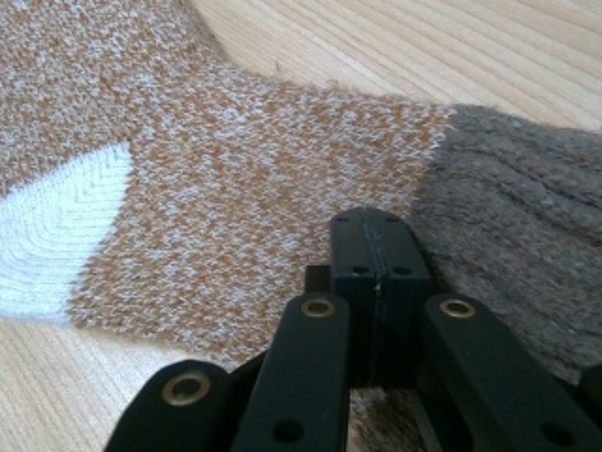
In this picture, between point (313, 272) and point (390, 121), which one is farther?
point (390, 121)

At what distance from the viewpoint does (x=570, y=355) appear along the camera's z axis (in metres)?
0.085

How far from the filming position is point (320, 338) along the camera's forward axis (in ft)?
0.213

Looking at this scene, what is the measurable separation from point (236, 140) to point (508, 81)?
0.098 meters

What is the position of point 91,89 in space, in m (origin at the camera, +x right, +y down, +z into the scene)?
(-0.079, -0.052, 0.159)

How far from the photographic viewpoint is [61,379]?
12.3 centimetres

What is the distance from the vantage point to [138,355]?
12.1cm

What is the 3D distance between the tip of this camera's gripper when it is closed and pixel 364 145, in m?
0.033

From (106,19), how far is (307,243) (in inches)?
5.38

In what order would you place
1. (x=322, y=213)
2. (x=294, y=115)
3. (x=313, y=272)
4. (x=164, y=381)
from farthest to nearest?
(x=294, y=115) → (x=322, y=213) → (x=313, y=272) → (x=164, y=381)

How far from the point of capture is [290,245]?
108 mm

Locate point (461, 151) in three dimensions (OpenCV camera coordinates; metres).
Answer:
(0.046, -0.021, 0.115)

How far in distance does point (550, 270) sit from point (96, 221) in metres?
0.125

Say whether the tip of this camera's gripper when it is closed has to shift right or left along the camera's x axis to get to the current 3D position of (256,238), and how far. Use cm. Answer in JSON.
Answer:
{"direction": "left", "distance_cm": 2.7}

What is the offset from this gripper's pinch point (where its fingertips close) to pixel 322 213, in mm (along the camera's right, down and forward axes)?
(-9, -10, 2)

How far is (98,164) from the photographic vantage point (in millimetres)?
140

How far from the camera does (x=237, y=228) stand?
0.376ft

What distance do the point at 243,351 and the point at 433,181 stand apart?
0.221 feet

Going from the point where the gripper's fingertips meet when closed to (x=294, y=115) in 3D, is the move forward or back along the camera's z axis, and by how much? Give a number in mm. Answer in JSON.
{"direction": "forward", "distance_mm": 24}

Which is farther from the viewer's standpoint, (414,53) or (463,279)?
(414,53)

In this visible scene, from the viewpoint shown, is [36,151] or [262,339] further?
[36,151]

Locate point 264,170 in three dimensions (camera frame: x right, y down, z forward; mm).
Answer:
(-11, -17, 125)

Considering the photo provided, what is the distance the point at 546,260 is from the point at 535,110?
0.068 metres

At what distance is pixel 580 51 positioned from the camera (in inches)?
5.61

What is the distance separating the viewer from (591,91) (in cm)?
13.5

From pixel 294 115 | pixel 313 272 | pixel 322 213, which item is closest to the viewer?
pixel 313 272
